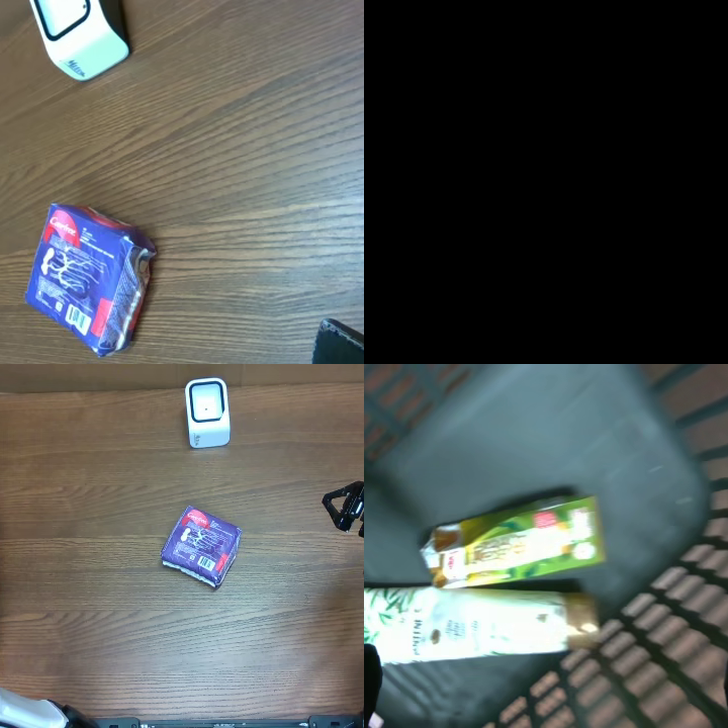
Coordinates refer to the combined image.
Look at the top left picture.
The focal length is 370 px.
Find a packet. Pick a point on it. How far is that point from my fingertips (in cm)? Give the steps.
Where the fingertips would meet: at (132, 338), depth ≈ 9.5 cm
Packet: at (89, 277), depth ≈ 36.1 cm
Forward = object depth − fingertip depth = 36.1 − 9.5 = 26.6 cm
Right of the fingertips ≈ -4.3 cm
Down from the fingertips ≈ 3.7 cm
Total distance = √(forward² + right² + down²) = √(26.6² + (-4.3)² + 3.7²) = 27.2 cm
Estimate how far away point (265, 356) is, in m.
0.314
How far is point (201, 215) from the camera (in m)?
0.366
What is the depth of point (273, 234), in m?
0.324
